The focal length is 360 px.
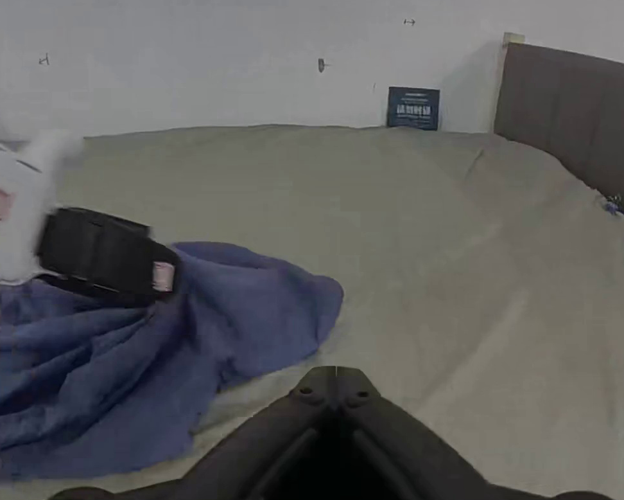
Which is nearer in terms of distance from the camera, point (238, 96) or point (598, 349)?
point (598, 349)

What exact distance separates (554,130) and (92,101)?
1393 millimetres

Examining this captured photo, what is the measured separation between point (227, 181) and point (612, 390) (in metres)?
0.681

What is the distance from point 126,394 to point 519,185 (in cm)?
71.2

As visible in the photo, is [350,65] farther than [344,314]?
Yes

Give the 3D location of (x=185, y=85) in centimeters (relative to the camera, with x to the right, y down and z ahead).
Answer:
(-40.8, -50.6, 102.7)

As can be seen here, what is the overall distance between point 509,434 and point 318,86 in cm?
104.7

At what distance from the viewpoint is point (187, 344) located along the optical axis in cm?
32.4

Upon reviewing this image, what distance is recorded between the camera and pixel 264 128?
1.020 metres

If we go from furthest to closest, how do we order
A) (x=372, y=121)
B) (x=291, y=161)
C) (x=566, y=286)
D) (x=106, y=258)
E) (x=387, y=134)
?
(x=372, y=121) > (x=387, y=134) > (x=291, y=161) > (x=566, y=286) > (x=106, y=258)

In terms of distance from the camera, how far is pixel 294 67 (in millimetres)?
1020

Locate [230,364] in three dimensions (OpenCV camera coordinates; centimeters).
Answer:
(-7.6, 10.6, 32.5)

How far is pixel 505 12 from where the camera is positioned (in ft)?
2.978

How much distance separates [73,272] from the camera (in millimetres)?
191

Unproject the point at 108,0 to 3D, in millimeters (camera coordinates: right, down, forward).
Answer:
(-667, -759, 855)

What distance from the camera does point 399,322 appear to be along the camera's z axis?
1.245 ft

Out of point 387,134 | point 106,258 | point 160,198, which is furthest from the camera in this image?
point 387,134

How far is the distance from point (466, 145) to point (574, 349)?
2.287ft

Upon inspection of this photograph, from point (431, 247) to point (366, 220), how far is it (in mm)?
112

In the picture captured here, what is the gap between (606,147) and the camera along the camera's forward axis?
1.808 feet

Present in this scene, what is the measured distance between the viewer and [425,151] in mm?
830

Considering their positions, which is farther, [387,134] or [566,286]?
[387,134]

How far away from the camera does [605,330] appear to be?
1.097 feet
